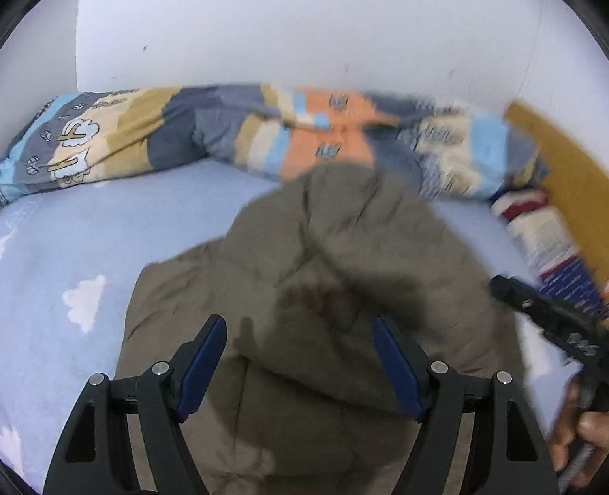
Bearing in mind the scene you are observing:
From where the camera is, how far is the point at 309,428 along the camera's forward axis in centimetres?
12.4

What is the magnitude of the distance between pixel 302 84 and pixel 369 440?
917 mm

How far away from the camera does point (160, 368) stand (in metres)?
0.07

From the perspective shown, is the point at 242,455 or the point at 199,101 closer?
the point at 242,455

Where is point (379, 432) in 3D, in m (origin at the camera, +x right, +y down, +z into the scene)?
(0.053, 0.129, 0.129)

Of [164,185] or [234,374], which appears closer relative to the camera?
[234,374]

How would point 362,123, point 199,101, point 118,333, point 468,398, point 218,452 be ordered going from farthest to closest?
point 362,123 → point 199,101 → point 118,333 → point 218,452 → point 468,398

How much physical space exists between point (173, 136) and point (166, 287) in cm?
32.2

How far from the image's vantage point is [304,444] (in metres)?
0.12

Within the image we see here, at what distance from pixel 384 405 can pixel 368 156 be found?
411mm

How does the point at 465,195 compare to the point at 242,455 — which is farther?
the point at 465,195

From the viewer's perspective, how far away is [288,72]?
675 mm

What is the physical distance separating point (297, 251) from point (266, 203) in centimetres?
6.4

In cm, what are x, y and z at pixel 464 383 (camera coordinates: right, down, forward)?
(5.6, 4.7, 6.2)

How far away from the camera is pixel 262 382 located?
0.463 ft

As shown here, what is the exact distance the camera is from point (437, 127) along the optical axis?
501 millimetres

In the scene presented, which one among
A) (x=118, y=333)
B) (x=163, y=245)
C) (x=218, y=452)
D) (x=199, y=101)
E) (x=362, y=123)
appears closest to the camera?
(x=218, y=452)

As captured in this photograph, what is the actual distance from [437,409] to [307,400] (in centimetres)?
10.8

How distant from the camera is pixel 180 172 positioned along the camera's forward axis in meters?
0.42

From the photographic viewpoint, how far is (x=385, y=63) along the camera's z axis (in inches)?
25.96

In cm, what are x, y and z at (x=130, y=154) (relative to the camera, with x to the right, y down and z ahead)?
(-32.9, -18.0, 35.0)

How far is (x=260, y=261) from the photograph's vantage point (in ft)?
0.61

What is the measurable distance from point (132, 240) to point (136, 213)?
0.06 m
